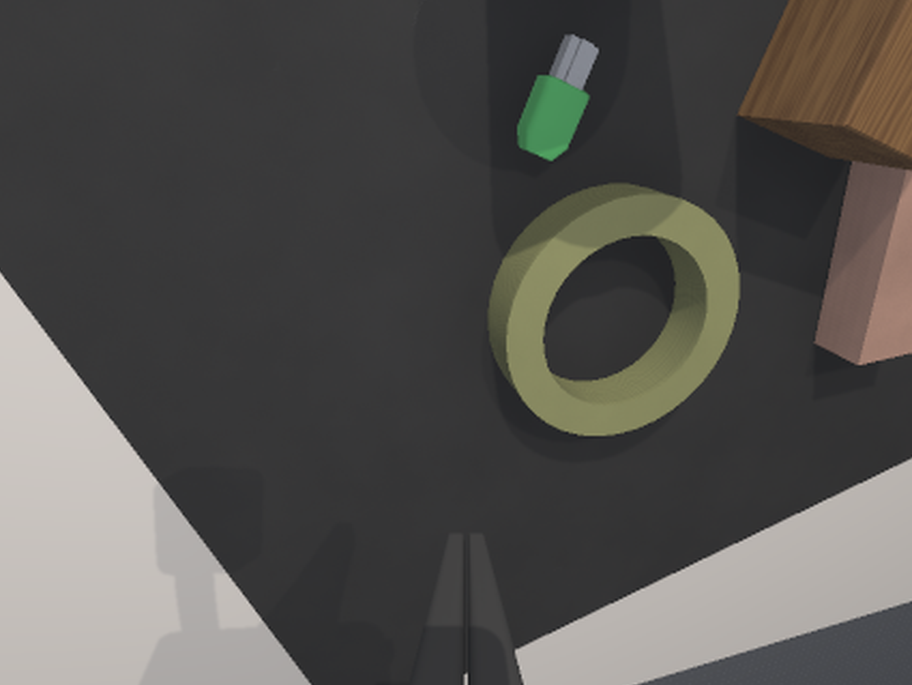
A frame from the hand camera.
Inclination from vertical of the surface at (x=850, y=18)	0 degrees
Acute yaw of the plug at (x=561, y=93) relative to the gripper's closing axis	67 degrees
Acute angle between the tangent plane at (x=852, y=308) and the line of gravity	0 degrees
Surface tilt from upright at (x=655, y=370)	0 degrees
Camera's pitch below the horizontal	62 degrees
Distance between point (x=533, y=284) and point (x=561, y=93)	0.068 m
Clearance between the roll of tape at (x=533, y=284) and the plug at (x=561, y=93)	0.019 m
